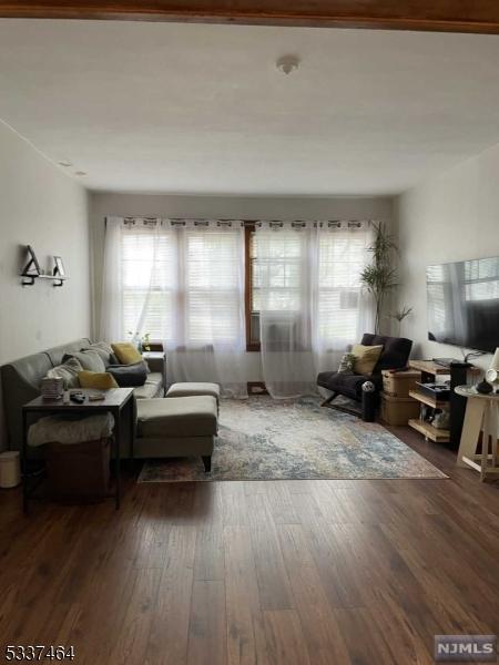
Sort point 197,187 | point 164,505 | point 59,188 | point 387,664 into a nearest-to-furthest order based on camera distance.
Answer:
1. point 387,664
2. point 164,505
3. point 59,188
4. point 197,187

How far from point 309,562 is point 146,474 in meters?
1.58

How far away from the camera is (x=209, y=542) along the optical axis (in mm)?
2641

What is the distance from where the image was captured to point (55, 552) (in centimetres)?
254

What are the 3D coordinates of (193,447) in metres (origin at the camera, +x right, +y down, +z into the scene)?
(-0.41, 0.85, 3.62)

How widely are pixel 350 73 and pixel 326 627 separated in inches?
110

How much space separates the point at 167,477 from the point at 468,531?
78.9 inches

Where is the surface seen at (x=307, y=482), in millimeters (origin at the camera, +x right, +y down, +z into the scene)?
(411, 1062, 3453)

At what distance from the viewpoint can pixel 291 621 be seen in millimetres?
2004

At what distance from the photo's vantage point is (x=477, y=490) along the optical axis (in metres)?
3.35

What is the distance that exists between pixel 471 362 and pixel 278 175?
8.90 ft

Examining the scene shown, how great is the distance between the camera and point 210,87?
295cm

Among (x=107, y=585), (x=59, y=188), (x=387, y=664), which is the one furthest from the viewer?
(x=59, y=188)

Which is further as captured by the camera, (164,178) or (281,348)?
(281,348)

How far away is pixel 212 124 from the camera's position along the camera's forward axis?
361 centimetres

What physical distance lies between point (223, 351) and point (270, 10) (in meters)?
5.10

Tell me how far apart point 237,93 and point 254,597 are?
2815 mm

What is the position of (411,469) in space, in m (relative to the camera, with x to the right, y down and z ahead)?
(1.24, 1.04, 3.72)

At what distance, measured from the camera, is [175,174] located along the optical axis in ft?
17.0

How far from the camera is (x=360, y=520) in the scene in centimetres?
288

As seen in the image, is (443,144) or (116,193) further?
(116,193)

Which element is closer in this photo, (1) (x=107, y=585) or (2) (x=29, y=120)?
(1) (x=107, y=585)

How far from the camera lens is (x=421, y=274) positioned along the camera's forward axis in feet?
18.3
